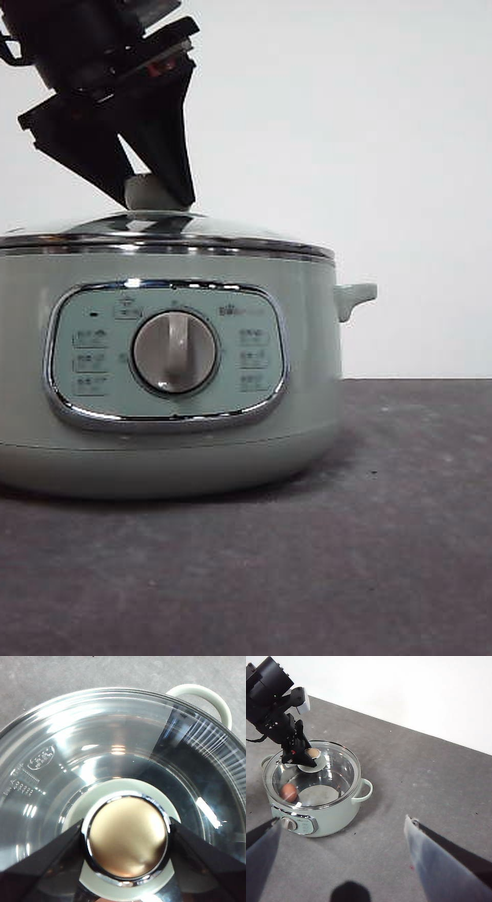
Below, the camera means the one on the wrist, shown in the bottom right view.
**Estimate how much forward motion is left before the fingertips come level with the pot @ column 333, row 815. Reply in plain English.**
The forward offset of the pot @ column 333, row 815 from the gripper's fingertips along the approach axis is 34.0 cm.

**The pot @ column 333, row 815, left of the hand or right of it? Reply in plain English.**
The side of the gripper that the pot @ column 333, row 815 is on is the left.

